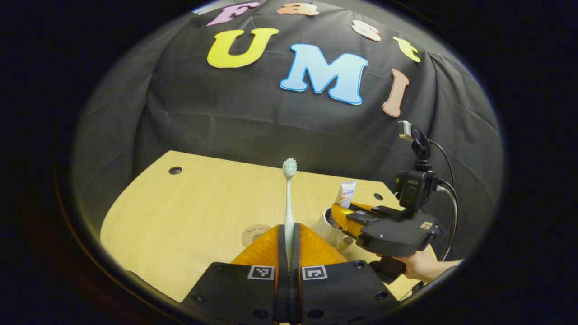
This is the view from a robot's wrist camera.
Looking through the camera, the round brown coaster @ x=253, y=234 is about 35.7 cm away.
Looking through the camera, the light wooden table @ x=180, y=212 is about 33.6 cm away.
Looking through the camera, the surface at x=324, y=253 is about 7.9 cm away.
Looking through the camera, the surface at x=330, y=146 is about 77.2 cm away.
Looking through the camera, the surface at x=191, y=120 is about 64.6 cm away.
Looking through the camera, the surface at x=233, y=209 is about 42.4 cm away.
